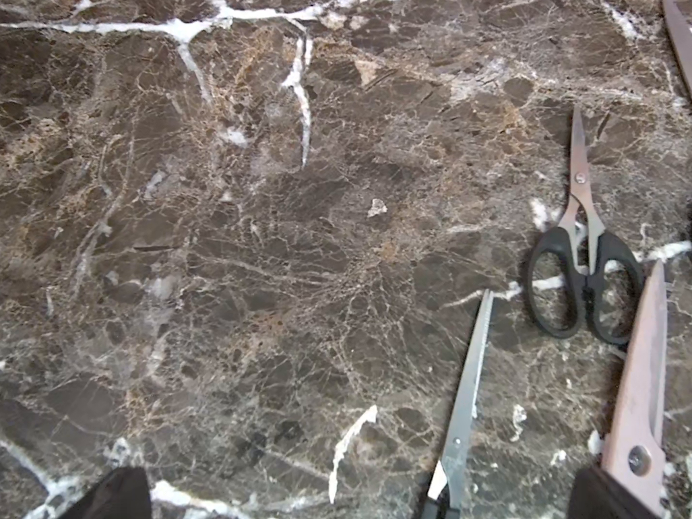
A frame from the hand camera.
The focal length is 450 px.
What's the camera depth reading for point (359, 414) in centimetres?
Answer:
21.2 cm
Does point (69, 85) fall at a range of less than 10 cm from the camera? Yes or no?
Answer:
no
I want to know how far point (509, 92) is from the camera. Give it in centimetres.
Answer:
24.4 cm
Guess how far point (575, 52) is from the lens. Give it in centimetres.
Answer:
25.0 cm
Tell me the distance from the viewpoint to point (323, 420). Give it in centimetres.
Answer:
21.1 cm
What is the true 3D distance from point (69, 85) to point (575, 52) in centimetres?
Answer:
27.9 cm
